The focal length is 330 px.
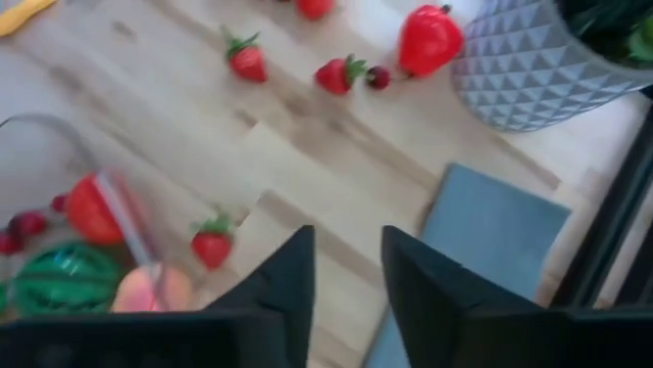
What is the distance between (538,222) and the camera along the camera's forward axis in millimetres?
298

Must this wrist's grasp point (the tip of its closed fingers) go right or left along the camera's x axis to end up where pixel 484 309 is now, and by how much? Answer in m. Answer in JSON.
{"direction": "right", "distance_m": 0.017}

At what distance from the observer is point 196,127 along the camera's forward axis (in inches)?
11.91

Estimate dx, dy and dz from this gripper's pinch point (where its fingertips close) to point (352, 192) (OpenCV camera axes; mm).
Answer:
(15, -9, 200)

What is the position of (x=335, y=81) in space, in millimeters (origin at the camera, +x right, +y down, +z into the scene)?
(9, -91, 301)

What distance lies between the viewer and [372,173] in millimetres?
314

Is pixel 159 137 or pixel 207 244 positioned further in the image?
pixel 159 137

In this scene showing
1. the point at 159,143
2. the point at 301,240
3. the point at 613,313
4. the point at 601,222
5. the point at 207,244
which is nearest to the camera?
the point at 613,313

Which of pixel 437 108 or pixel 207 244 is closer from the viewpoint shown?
pixel 207 244

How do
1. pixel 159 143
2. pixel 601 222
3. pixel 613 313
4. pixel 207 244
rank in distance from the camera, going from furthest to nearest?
pixel 601 222, pixel 159 143, pixel 207 244, pixel 613 313

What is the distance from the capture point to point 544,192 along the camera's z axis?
32.9 centimetres

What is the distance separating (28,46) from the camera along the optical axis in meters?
0.297

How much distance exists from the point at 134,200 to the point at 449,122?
0.991ft

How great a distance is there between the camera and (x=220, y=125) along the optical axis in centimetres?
30.5

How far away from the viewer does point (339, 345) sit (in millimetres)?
288

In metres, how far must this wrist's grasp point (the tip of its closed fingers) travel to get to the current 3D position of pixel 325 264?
0.196

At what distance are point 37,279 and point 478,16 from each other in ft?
1.308

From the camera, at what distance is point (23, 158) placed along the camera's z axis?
282 millimetres

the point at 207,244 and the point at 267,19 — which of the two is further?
the point at 267,19

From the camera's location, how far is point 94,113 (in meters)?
0.294

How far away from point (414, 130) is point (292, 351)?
290mm

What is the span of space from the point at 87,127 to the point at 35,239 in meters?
0.102

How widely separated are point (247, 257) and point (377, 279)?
11.7cm

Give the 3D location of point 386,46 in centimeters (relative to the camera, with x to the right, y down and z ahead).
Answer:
(6.1, -13.7, 33.4)

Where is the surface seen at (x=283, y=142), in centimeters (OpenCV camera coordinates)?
(-3.9, -3.7, 30.9)

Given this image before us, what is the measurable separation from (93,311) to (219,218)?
0.110 metres

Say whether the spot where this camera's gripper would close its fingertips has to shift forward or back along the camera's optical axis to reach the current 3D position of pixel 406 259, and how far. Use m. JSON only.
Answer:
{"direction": "back", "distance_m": 0.026}
